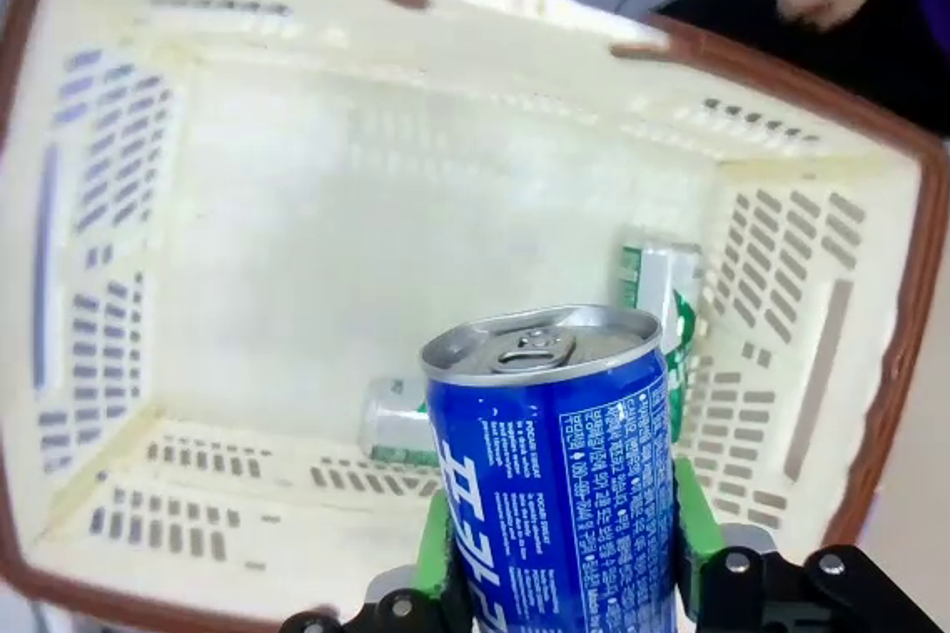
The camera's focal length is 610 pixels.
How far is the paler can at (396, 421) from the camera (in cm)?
39.5
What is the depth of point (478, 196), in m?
0.372
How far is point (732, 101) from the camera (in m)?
0.227
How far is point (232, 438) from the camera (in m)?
0.359
